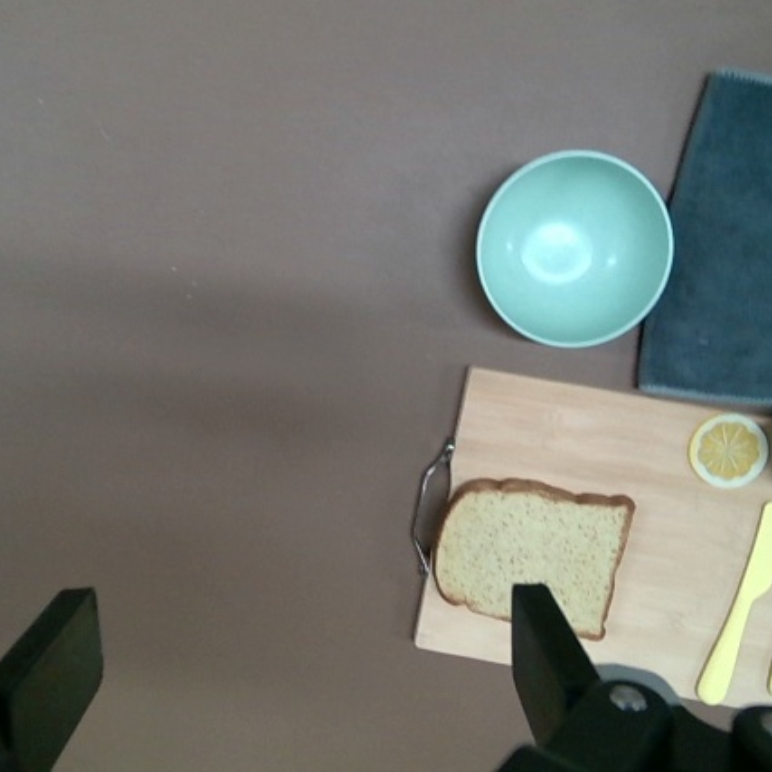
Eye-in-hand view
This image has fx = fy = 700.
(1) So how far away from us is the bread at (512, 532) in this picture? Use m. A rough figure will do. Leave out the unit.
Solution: 0.53
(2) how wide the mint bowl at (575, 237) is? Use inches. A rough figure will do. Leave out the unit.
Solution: 5
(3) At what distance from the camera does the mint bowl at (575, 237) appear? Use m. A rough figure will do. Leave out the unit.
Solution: 0.51
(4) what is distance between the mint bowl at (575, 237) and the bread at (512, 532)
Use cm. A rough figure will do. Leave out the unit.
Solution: 23
